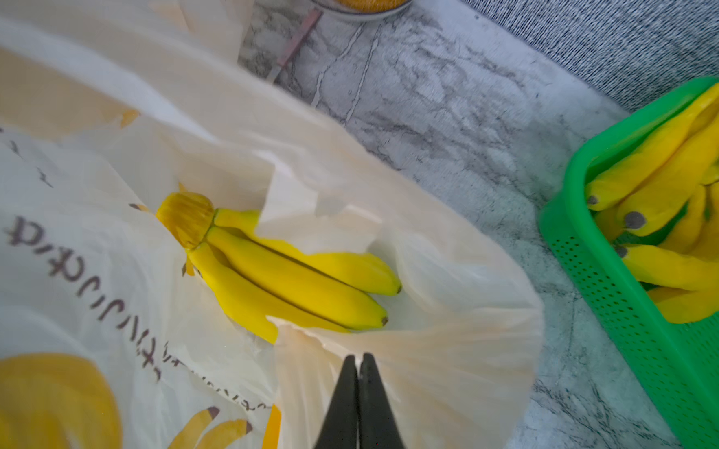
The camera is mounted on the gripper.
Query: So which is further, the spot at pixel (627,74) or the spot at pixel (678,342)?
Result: The spot at pixel (627,74) lies farther out.
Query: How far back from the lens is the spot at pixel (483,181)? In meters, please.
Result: I'd say 0.352 meters.
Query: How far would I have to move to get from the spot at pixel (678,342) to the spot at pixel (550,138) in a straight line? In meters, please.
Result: Looks like 0.252 meters.
